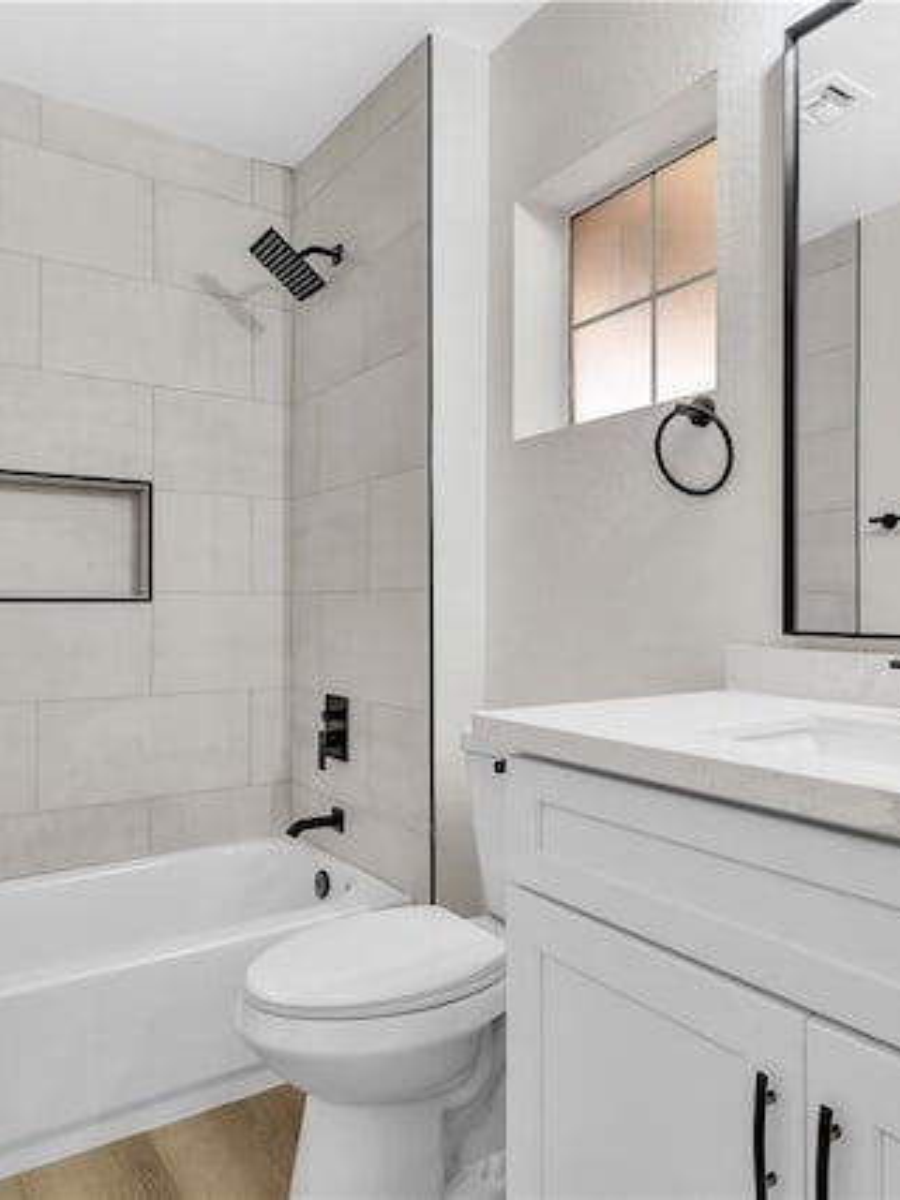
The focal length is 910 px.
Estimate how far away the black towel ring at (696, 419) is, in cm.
165.8
